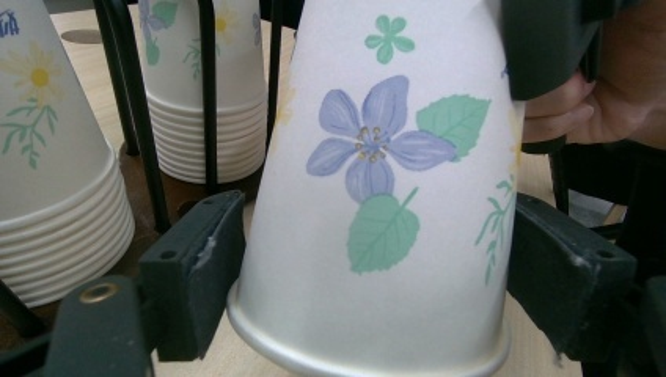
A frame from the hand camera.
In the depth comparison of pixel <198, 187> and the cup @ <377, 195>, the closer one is the cup @ <377, 195>.
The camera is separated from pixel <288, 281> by 7 cm.
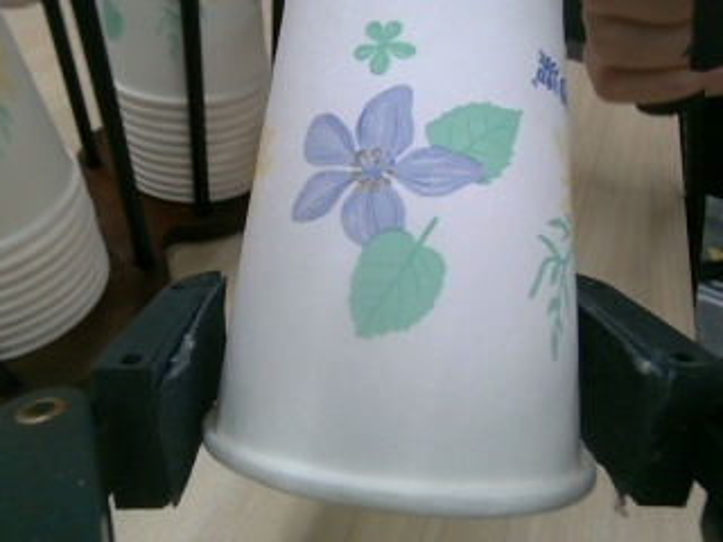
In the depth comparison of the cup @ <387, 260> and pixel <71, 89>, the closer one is the cup @ <387, 260>.
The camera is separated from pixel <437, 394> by 6 cm.
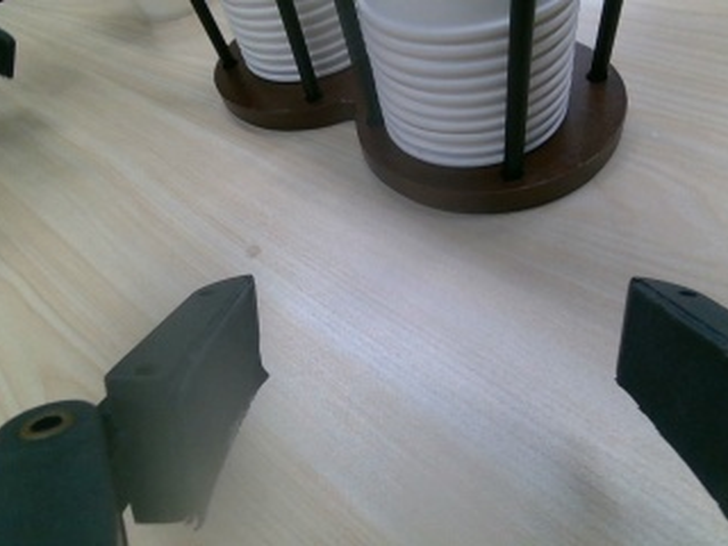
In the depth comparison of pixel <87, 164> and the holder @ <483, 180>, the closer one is the holder @ <483, 180>.
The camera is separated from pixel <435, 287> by 17 cm.
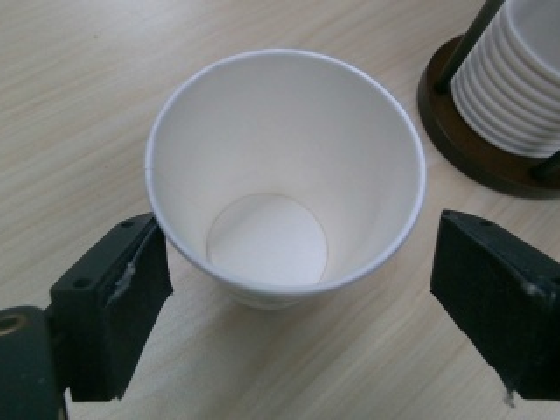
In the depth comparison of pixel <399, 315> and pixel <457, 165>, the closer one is pixel <399, 315>.
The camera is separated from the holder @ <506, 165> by 19 cm.
